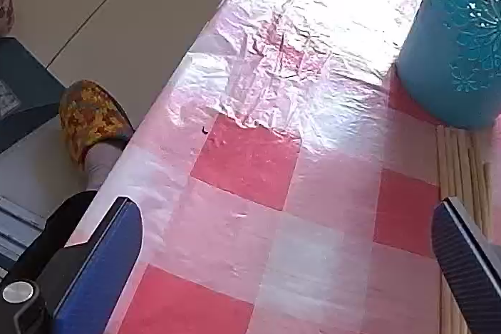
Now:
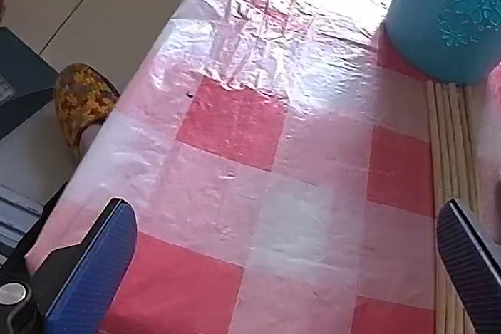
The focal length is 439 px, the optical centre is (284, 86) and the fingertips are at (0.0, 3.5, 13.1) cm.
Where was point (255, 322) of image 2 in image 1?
out of view
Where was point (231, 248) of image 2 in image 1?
[242, 286]
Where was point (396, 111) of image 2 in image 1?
[405, 155]
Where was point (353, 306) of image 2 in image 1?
out of view
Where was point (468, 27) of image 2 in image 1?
[479, 74]
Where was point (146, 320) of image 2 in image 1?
out of view
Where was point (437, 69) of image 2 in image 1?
[448, 114]
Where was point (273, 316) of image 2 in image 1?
out of view
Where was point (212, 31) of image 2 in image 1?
[227, 67]
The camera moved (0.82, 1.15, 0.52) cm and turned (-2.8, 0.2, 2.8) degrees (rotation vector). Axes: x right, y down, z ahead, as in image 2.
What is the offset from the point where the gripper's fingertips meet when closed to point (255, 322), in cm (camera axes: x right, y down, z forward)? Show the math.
Same point in image 1: out of view, so can't triangulate
Estimated depth ≈ 17.5 cm
Right of the camera ≈ -1.3 cm
Down from the camera ≈ 10.5 cm
Offset = (right, down, depth) − fingertips = (-1.3, 10.5, 17.5) − (0.0, 3.5, 13.1) = (-1.3, 7.0, 4.4) cm
Between the fingers? no
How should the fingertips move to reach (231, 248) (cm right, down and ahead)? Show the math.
Same point in image 1: (242, 286)
Lens distortion: large, but it mostly cancels out here
With the camera's turn undone = (242, 286) rotated by (2.8, -0.2, -2.8) degrees = (250, 262)
Disparity in x = 250 − 231 = 19 px
Pixels from centre = 250 − 284 = -34 px
Depth = (focal length × move right − pixels from centre × move ahead) / disparity = (439 × 0.82 − (-34) × 0.52) / 19 = (359.98 − (-17.68)) / 19 = 377.66 / 19 = 19.9 cm
Right of the camera ≈ -2.5 cm
Down from the camera ≈ 7.8 cm
Offset = (right, down, depth) − fingertips = (-2.5, 7.8, 19.9) − (0.0, 3.5, 13.1) = (-2.5, 4.3, 6.8) cm
Between the fingers? no
